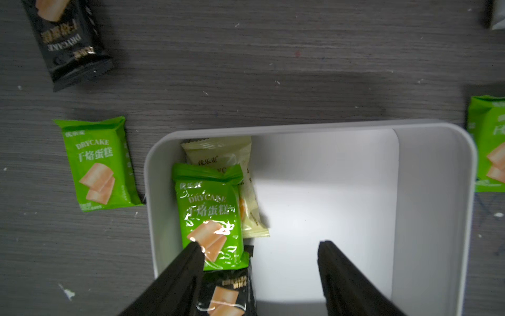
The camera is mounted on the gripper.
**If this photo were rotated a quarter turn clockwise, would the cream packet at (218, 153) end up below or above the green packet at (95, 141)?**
below

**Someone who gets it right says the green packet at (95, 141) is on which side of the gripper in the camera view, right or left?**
left

